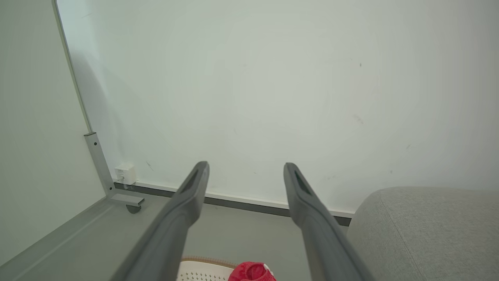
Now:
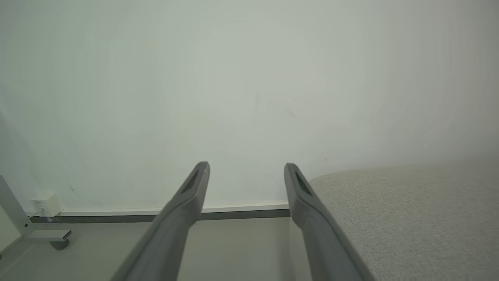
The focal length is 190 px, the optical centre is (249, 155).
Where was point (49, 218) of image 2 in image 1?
[125, 186]
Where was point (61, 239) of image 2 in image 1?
[137, 204]
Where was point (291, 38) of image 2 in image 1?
[374, 46]
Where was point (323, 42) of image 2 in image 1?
[408, 52]
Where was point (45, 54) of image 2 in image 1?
[147, 49]
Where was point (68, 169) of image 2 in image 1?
[149, 147]
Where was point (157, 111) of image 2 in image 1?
[232, 106]
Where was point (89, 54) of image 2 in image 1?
[183, 52]
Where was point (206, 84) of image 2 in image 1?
[281, 85]
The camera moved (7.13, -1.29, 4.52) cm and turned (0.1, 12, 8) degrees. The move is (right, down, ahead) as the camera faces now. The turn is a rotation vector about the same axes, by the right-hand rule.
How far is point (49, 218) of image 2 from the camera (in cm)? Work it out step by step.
Same point in image 1: (125, 186)
Lens distortion: too large to triangulate
Estimated depth ≈ 79.6 cm
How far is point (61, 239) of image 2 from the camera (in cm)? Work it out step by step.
Same point in image 1: (137, 204)
Lens distortion: too large to triangulate
Estimated depth ≈ 66.2 cm
